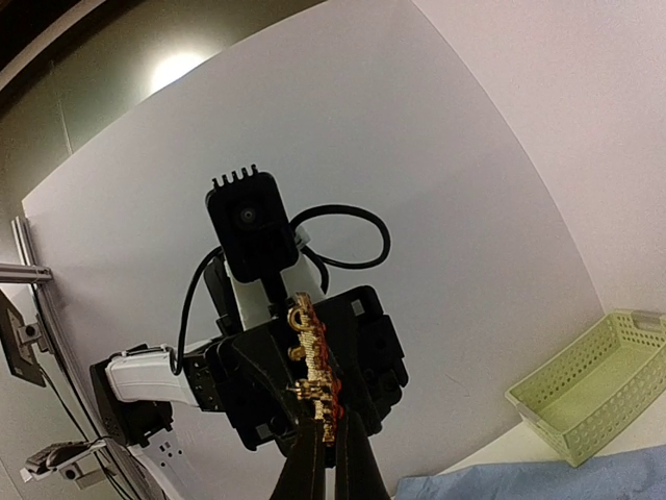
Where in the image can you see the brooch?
(312, 365)

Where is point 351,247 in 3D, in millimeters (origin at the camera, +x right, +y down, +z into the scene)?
(45, -6, 624)

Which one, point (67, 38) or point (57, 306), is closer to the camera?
point (57, 306)

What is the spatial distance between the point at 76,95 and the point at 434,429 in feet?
5.115

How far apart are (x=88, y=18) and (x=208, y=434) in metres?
1.585

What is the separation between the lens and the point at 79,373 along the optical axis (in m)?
0.620

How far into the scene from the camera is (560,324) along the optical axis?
23.63 inches

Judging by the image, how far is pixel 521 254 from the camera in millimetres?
614

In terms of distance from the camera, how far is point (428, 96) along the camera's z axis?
0.642m

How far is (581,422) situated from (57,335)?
96.0 centimetres

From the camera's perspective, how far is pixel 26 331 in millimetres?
584

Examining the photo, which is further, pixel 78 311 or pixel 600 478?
pixel 78 311

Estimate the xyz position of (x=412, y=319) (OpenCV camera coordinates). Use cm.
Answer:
(15.3, 12.1, 61.1)

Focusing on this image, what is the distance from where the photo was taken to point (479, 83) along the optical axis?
642mm

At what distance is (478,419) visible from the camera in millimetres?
592

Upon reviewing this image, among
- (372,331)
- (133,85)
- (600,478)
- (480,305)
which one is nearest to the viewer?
(372,331)

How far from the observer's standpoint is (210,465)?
1.945ft

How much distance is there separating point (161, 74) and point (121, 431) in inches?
44.08
